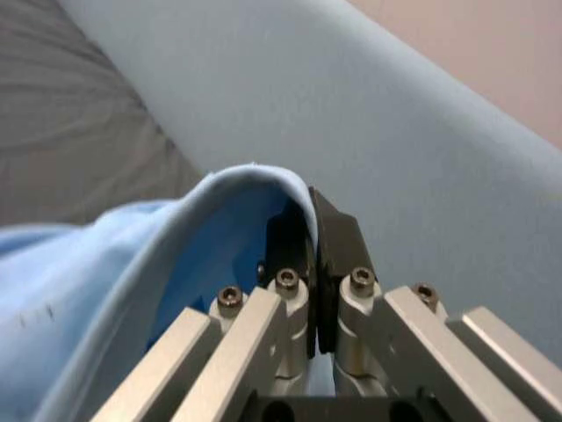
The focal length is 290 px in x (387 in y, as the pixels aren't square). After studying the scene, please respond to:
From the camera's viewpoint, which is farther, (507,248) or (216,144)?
(216,144)

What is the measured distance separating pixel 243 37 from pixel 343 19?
203 millimetres

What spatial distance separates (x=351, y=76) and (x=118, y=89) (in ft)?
1.75

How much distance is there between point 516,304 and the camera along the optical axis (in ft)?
1.34

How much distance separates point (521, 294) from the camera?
1.333ft

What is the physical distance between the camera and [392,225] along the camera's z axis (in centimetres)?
47.9

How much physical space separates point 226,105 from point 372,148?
0.31 metres

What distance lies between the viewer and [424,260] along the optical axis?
18.13 inches

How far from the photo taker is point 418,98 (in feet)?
1.47

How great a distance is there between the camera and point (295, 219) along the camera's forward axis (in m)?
0.11

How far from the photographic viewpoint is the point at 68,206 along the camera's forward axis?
37.1 cm

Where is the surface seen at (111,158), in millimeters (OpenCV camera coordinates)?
(-284, -67, 481)

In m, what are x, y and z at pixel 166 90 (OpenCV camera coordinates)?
(-0.274, -0.221, 0.690)

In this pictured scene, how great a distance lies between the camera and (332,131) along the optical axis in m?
0.51

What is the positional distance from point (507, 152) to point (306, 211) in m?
0.44

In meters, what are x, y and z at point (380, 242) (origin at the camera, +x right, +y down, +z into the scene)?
(0.174, 0.039, 0.490)

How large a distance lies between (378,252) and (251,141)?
0.30 m

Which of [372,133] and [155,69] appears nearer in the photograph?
[372,133]

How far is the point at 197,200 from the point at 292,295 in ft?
0.16

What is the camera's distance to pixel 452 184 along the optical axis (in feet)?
1.42

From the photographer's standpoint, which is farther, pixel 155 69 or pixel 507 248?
pixel 155 69
